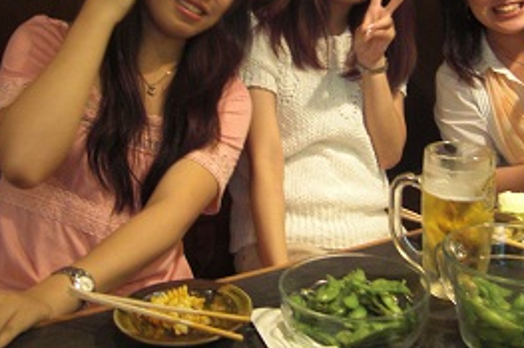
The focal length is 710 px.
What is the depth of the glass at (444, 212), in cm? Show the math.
Edge pixels: (441, 140), (441, 298)
Actual size ≈ 18.5 cm
Apparent size = 298 − 140 = 158 px
Distance = focal length × actual size ÷ apparent size = 710 × 18.5 ÷ 158 = 83.1 cm
